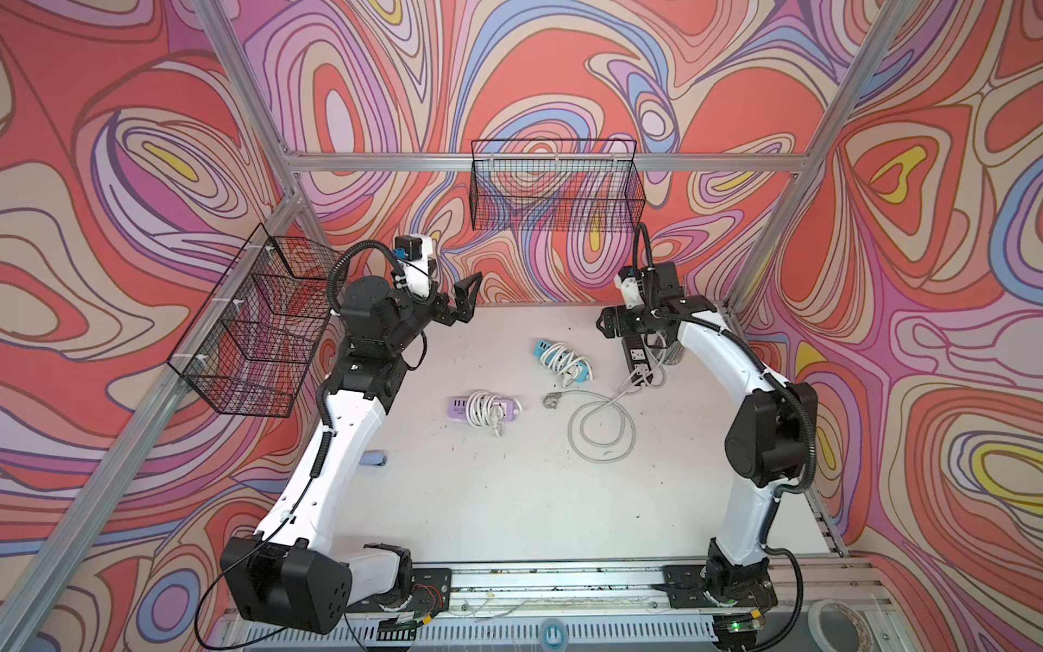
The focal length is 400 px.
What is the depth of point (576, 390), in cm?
102.6
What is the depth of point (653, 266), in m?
0.727
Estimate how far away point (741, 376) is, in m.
0.548
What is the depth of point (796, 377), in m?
0.981
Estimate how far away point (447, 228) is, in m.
1.063
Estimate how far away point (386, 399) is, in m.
0.527
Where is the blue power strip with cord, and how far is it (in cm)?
(572, 369), 99.6 cm
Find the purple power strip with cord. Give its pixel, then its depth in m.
(481, 408), 0.925 m
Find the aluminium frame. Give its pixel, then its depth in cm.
(801, 162), 91.0 cm
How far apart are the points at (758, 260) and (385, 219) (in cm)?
102.6
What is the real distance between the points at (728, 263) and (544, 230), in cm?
55.0
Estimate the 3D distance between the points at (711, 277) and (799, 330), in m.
0.308
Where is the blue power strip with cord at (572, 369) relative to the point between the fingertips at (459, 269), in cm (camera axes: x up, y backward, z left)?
-19.2, -31.0, -23.2
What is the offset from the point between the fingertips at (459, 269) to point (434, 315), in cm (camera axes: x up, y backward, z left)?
-8.5, 6.2, 3.0
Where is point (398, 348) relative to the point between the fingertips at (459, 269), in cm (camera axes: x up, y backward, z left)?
-13.5, 11.2, 7.0
